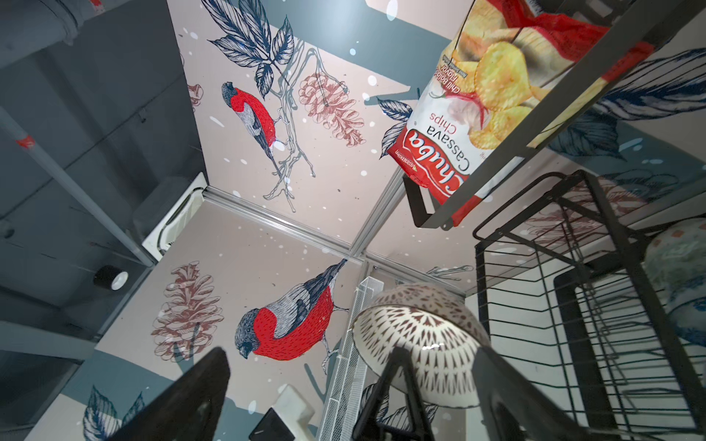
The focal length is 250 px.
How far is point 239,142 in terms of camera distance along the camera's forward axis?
2.123 feet

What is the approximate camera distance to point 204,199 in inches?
32.45

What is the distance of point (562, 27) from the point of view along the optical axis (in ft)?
0.79

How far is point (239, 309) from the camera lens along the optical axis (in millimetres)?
704

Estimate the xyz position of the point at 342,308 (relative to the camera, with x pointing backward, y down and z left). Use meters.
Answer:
(-0.786, 0.271, 0.029)

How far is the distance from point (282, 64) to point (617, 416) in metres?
0.80

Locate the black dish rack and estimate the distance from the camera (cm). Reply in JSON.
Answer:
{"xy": [573, 305], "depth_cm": 47.2}

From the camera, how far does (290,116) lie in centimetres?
55.7

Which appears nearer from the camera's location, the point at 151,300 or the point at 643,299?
the point at 643,299

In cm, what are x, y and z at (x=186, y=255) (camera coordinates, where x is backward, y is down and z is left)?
(-72.8, 10.6, 48.5)

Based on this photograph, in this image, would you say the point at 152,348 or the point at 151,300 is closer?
the point at 152,348

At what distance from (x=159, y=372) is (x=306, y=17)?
0.78 meters

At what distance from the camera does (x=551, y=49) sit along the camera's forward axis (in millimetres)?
242

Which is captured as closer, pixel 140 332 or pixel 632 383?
pixel 632 383

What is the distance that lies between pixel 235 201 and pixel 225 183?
64 mm

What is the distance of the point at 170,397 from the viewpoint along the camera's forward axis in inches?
2.73

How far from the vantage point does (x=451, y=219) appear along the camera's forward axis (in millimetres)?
441

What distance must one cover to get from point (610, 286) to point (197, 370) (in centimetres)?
64.0
